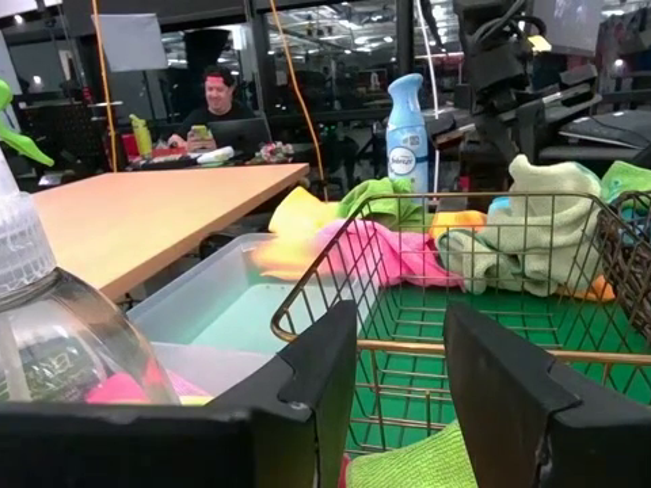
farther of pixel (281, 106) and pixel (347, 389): pixel (281, 106)
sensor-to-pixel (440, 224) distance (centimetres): 60.6
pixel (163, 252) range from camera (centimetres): 68.8
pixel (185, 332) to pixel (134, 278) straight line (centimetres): 20.5
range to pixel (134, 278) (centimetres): 63.0
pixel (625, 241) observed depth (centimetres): 34.3
